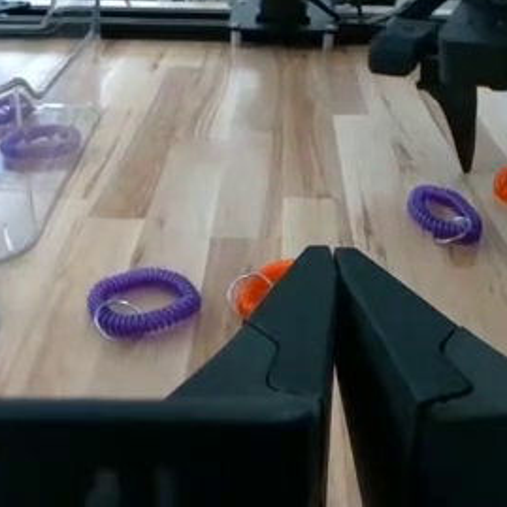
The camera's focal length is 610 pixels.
if the fingers only open to 8 centimeters, is the purple spring keychain at pixel x=123, y=327 too wide for them? (Y/N) -> N
To place the purple spring keychain at pixel x=123, y=327 at the horizontal centre of the image, should we move it left or right? -> right
